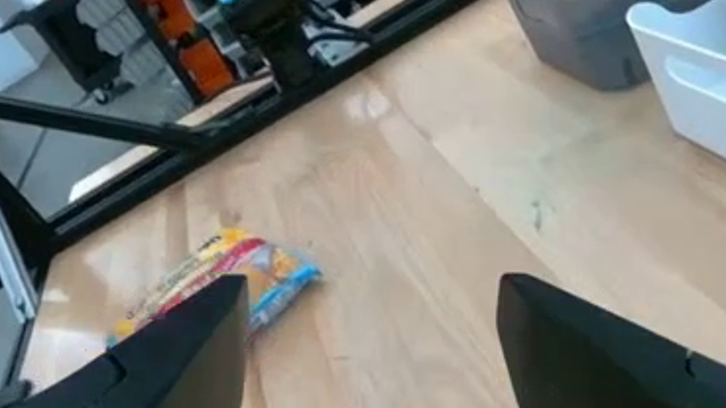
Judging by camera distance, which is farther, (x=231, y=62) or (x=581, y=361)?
(x=231, y=62)

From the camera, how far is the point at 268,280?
44.7cm

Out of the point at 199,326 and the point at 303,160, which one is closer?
the point at 199,326

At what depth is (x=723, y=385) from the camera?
0.229 feet

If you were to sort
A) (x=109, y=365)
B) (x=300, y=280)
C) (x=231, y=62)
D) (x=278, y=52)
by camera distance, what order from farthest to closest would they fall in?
(x=231, y=62)
(x=278, y=52)
(x=300, y=280)
(x=109, y=365)

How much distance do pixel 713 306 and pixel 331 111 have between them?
43.7 cm

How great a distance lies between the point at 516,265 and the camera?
391mm

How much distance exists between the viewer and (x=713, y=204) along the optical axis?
0.361m

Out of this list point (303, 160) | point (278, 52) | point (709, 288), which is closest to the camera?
point (709, 288)

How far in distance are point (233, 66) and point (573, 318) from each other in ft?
8.370

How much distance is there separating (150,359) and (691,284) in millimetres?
318

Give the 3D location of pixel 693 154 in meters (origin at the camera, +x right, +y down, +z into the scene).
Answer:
(0.196, -0.030, 0.395)

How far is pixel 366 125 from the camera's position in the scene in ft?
2.003

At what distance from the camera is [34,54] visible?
4.789 metres

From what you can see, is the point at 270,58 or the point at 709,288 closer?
the point at 709,288

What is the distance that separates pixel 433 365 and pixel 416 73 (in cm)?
36.2

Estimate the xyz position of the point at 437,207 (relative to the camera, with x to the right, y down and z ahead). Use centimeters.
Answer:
(5.3, 0.3, 46.7)

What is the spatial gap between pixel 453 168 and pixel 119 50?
99.47 inches

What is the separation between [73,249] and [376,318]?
45.9 cm

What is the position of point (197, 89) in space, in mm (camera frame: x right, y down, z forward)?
(-734, -505, 2753)

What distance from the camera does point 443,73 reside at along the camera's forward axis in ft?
2.032

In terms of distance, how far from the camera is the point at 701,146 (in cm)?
39.6

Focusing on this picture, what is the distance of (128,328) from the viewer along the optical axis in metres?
0.460
